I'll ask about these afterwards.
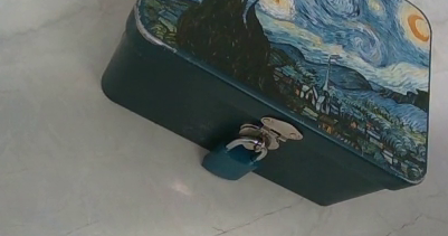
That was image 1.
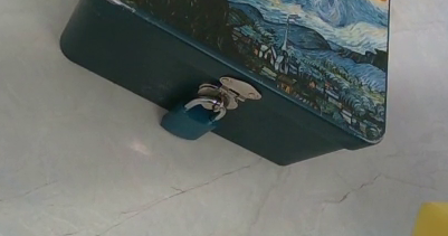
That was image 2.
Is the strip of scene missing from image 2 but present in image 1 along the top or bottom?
top

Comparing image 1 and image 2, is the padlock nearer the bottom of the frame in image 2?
no

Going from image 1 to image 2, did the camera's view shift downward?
yes

